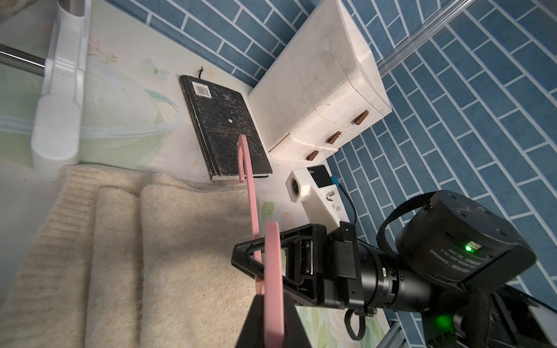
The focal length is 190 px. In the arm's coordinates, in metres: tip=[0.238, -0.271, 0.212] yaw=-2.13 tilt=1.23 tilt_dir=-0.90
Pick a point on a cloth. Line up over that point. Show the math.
Cloth: pixel (115, 286)
Spot straight below the gripper: (164, 316)
Offset right in the picture ~ -0.046 m
Offset up in the picture ~ 0.021 m
Picture right, in the arm's axes = (cos(yaw), sin(yaw)) = (cos(-2.13), sin(-2.13)) = (-0.531, -0.848)
Picture up, in the arm's axes = (-sin(yaw), cos(yaw)) = (0.848, -0.531)
Move = offset right * picture right + offset up * picture up = -0.046 * (-0.531, -0.848) + 0.021 * (0.848, -0.531) = (0.042, 0.028) m
Goal = tip + move = (0.238, -0.271) + (0.042, 0.028) = (0.280, -0.243) m
Distance to move = sqrt(0.042**2 + 0.028**2) = 0.050 m
Already lined up (within 0.02 m)? 0.050 >= 0.02, so no
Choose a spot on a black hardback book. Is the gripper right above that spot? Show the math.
Black hardback book: pixel (221, 117)
Spot straight below the gripper: (164, 316)
Offset right in the picture ~ 0.019 m
Offset up in the picture ~ 0.327 m
Picture right, in the arm's axes = (cos(yaw), sin(yaw)) = (cos(-2.13), sin(-2.13)) = (-0.531, -0.848)
Picture up, in the arm's axes = (-sin(yaw), cos(yaw)) = (0.848, -0.531)
Move = offset right * picture right + offset up * picture up = 0.019 * (-0.531, -0.848) + 0.327 * (0.848, -0.531) = (0.267, -0.190) m
Goal = tip + move = (0.238, -0.271) + (0.267, -0.190) = (0.505, -0.461) m
Distance to move = sqrt(0.267**2 + (-0.190)**2) = 0.328 m
Lined up (within 0.02 m)? 0.328 >= 0.02, so no
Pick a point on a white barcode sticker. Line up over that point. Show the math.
White barcode sticker: pixel (202, 88)
Spot straight below the gripper: (164, 316)
Offset right in the picture ~ -0.033 m (measured parallel to the ground, though from here the point appears right of the landing spot)
Offset up in the picture ~ 0.371 m
Picture right, in the arm's axes = (cos(yaw), sin(yaw)) = (cos(-2.13), sin(-2.13)) = (-0.531, -0.848)
Picture up, in the arm's axes = (-sin(yaw), cos(yaw)) = (0.848, -0.531)
Move = offset right * picture right + offset up * picture up = -0.033 * (-0.531, -0.848) + 0.371 * (0.848, -0.531) = (0.332, -0.169) m
Goal = tip + move = (0.238, -0.271) + (0.332, -0.169) = (0.570, -0.440) m
Distance to move = sqrt(0.332**2 + (-0.169)**2) = 0.373 m
Already lined up (within 0.02 m)? 0.373 >= 0.02, so no
